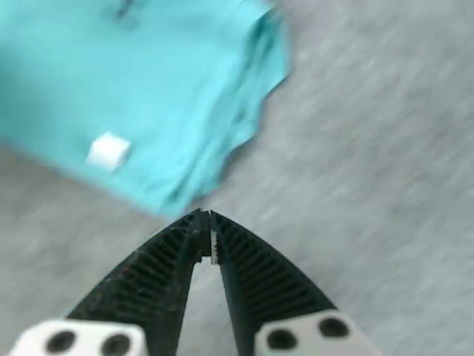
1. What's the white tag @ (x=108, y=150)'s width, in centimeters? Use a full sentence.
The real-world width of the white tag @ (x=108, y=150) is close to 2 centimeters.
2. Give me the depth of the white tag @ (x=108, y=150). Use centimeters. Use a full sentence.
Looking through the camera, the white tag @ (x=108, y=150) is about 22 centimeters away.
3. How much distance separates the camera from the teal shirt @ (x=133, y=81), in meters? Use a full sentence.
From the viewpoint of this photo, the teal shirt @ (x=133, y=81) is 0.21 meters away.
